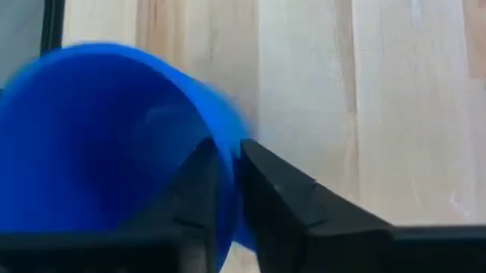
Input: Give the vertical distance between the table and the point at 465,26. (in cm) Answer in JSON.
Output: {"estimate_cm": 0.0}
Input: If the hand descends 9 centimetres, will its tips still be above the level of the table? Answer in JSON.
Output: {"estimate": false}
